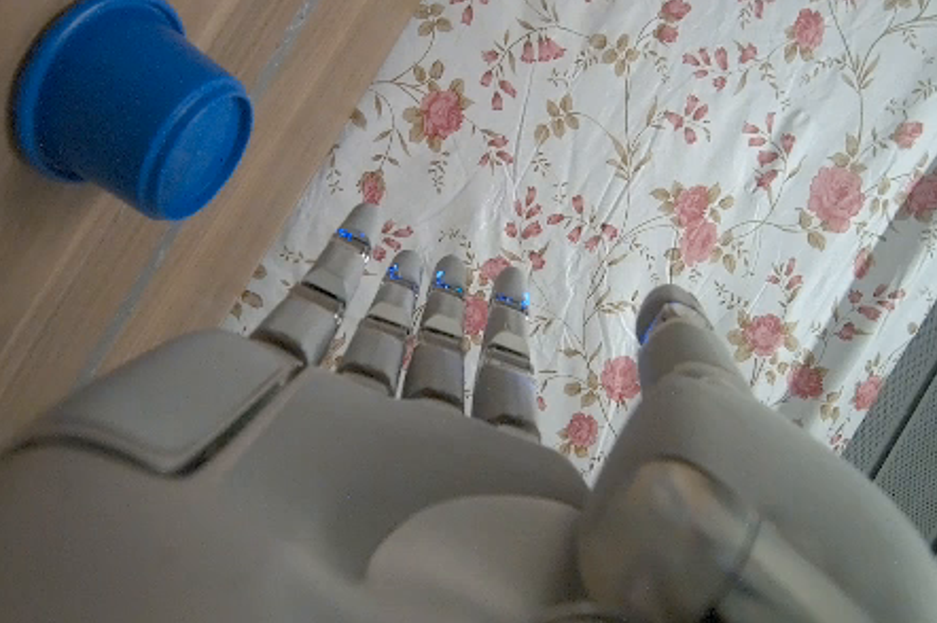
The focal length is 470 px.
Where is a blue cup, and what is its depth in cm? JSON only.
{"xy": [130, 113], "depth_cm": 16.8}
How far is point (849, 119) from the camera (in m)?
0.653
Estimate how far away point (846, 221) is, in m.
0.661
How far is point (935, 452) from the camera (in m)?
1.213
